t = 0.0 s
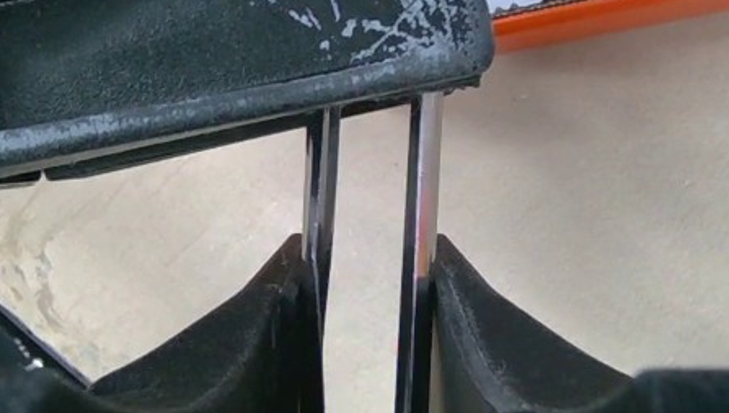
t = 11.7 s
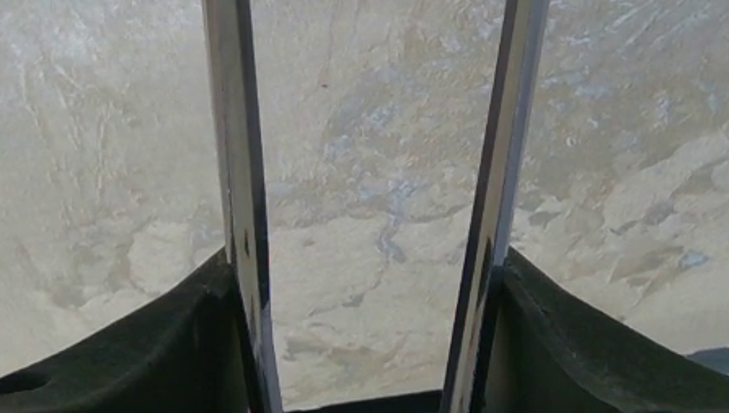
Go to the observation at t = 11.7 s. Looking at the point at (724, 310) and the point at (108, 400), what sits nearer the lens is the point at (108, 400).
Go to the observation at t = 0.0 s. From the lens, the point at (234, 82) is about 0.095 m away.
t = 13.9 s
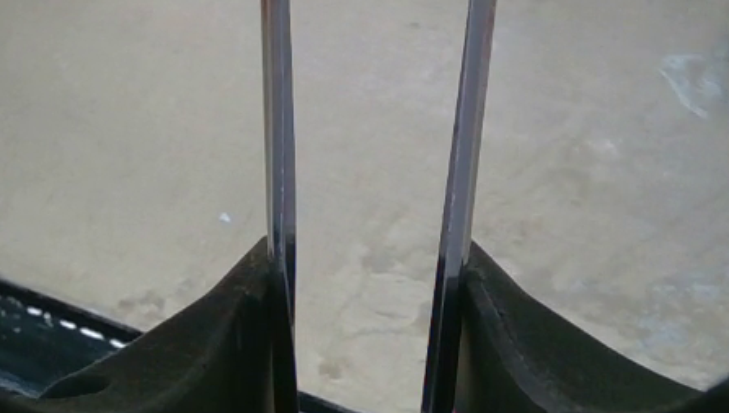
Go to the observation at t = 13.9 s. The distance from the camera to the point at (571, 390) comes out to 0.071 m.
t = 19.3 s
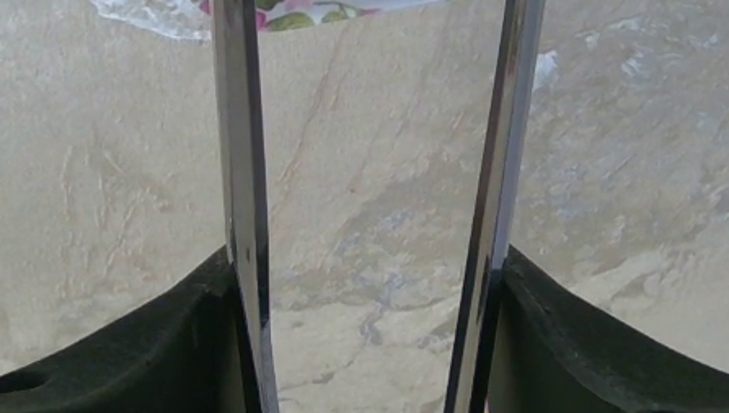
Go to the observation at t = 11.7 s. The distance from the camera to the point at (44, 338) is 0.308 m.
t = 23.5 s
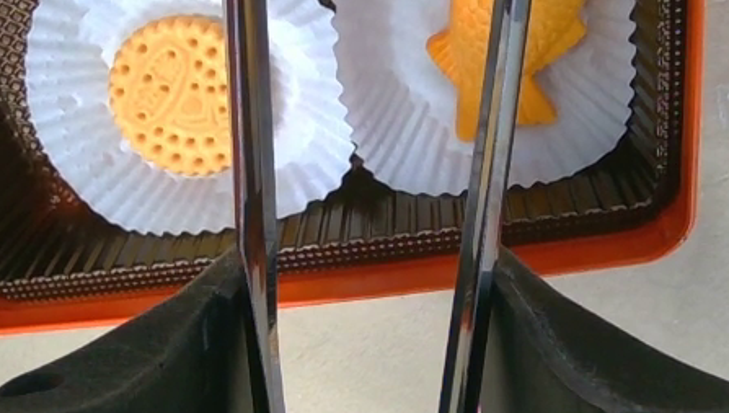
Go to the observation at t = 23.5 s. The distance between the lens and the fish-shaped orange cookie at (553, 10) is 0.175 m.
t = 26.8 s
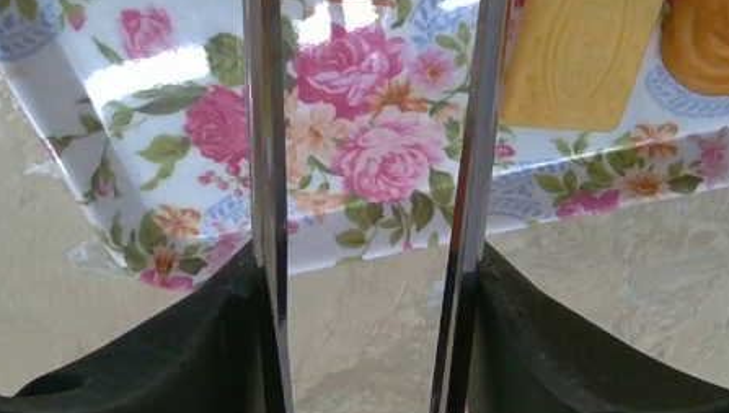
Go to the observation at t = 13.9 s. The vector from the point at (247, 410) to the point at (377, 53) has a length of 0.230 m.
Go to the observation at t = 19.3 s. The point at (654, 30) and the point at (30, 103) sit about 0.186 m from each other.
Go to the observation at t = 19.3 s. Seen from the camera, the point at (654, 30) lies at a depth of 0.207 m.
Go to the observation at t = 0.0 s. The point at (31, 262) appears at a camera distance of 0.382 m.
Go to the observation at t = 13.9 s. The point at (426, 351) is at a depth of 0.383 m.
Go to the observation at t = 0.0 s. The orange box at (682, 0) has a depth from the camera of 0.235 m.
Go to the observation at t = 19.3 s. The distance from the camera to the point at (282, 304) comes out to 0.271 m.
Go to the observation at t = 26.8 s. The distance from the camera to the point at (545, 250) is 0.244 m.
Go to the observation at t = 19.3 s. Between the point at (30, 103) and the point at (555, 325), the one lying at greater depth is the point at (30, 103).
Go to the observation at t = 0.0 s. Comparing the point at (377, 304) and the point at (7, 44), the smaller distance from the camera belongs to the point at (7, 44).
